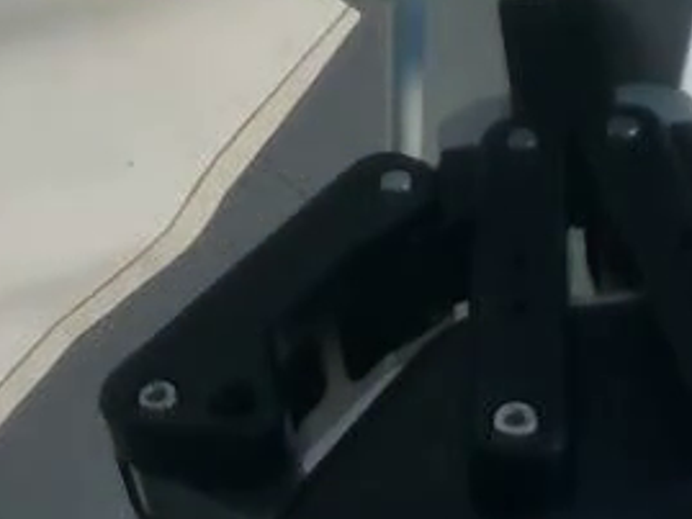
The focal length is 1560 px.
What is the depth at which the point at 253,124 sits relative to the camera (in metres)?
0.693

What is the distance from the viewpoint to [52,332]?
0.676 m

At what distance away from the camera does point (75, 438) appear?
54.47 inches

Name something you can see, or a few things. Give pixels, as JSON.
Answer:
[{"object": "bent metal drawer handle", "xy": [412, 24]}]

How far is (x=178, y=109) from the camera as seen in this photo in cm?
64.8

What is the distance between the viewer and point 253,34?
25.78 inches

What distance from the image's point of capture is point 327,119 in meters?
1.332

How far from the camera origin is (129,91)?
62.0 cm

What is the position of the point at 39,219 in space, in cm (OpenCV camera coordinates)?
(-12.3, -1.6, 62.6)

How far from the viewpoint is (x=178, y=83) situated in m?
0.640

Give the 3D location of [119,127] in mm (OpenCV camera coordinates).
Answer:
(-91, -53, 628)
